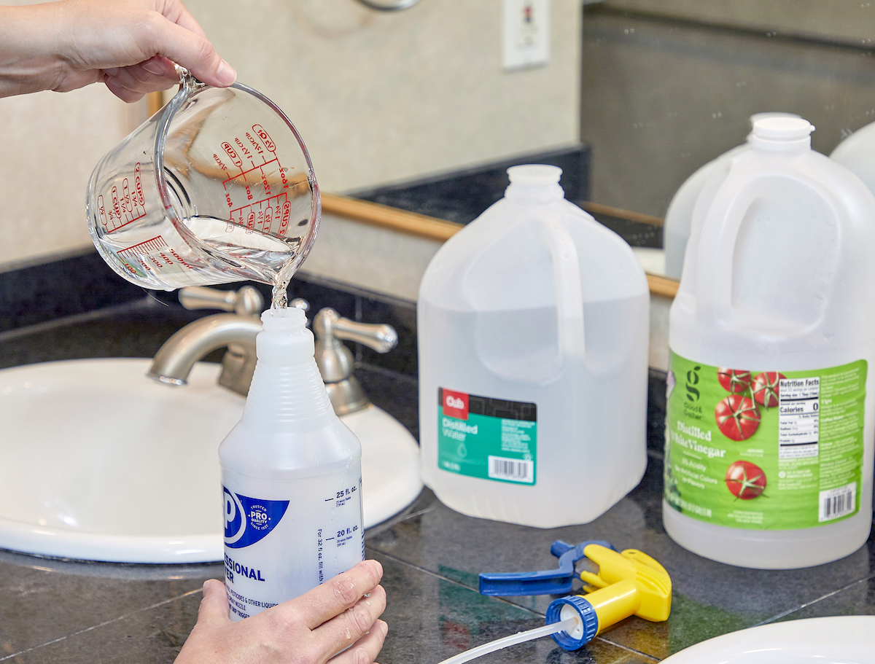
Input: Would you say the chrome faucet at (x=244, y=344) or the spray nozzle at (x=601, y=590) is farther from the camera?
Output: chrome faucet
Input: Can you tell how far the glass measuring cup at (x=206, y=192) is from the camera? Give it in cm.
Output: 98
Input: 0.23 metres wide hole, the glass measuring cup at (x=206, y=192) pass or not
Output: Yes
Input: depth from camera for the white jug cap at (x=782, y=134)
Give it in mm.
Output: 1022
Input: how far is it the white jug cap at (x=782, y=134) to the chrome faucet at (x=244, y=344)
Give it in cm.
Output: 49
